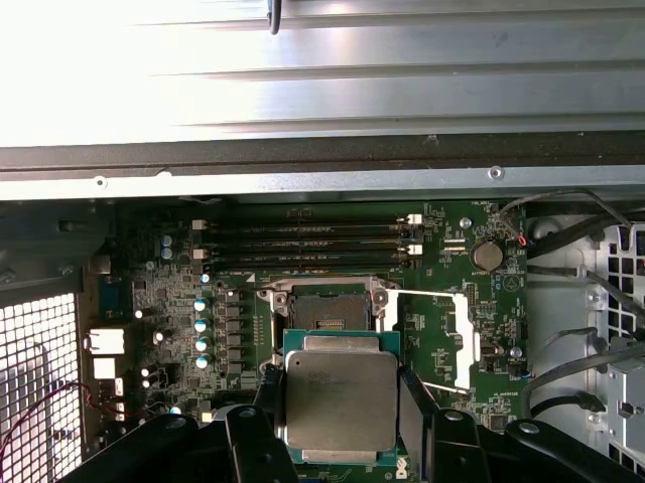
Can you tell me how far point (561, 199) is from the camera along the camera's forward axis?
0.299 metres

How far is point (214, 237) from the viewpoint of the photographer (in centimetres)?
28.9

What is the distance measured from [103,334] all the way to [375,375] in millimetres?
202

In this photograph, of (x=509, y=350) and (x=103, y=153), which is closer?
(x=103, y=153)

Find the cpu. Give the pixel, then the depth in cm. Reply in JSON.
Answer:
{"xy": [342, 403], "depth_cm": 15.4}

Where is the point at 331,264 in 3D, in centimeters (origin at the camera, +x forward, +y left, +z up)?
(29.1, -0.8, -1.1)

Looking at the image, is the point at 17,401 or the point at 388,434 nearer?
the point at 388,434

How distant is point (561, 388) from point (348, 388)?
237mm

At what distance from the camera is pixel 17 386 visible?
209mm

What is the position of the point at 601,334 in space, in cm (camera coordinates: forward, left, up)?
(30.0, -21.3, -6.5)

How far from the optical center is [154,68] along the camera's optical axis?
31.4cm

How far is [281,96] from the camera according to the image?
1.027 feet

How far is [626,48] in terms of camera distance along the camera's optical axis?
0.306m

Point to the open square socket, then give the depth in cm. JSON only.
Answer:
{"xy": [325, 306], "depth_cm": 29.1}

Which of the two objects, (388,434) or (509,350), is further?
(509,350)

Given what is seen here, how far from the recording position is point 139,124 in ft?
1.037

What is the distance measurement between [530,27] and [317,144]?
274mm

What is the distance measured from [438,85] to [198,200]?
20.4cm

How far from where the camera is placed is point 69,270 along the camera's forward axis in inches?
9.06
